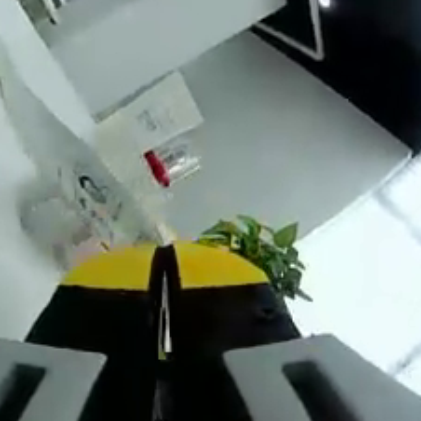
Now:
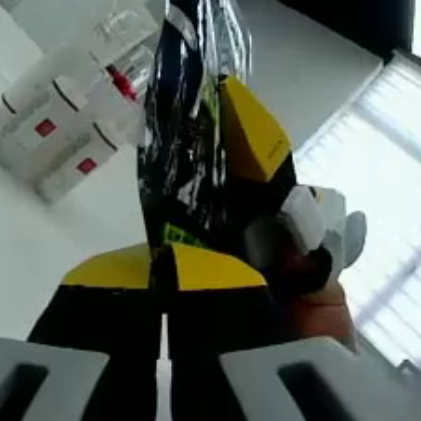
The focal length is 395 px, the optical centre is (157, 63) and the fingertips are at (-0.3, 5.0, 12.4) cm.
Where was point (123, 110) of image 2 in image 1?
[155, 197]
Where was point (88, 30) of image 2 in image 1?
[134, 115]
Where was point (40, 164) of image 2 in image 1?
[65, 235]
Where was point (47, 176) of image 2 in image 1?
[71, 246]
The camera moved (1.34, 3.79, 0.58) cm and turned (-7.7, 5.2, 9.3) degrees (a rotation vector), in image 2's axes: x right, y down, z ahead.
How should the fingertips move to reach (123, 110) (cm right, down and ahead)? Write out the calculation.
Same point in image 1: (155, 197)
Lens distortion: too large to triangulate
Estimated depth: about 35.6 cm
Right of the camera = (x - centre x) * depth / focal length = (123 - 157) * 35.6 / 395 = -3.1 cm
Down from the camera = (y - centre y) * depth / focal length = (110 - 63) * 35.6 / 395 = 4.2 cm
Offset = (right, down, depth) - fingertips = (-3.1, 4.2, 35.6) - (-0.3, 5.0, 12.4) = (-2.8, -0.8, 23.2) cm
Between the fingers? no
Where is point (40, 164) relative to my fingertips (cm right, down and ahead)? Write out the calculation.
Same point in image 1: (65, 235)
Lens distortion: too large to triangulate
Estimated depth: about 32.3 cm
Right of the camera: about -10.1 cm
Down from the camera: about 8.8 cm
Offset = (right, down, depth) - fingertips = (-10.1, 8.8, 32.3) - (-0.3, 5.0, 12.4) = (-9.8, 3.8, 19.9) cm
Between the fingers? no
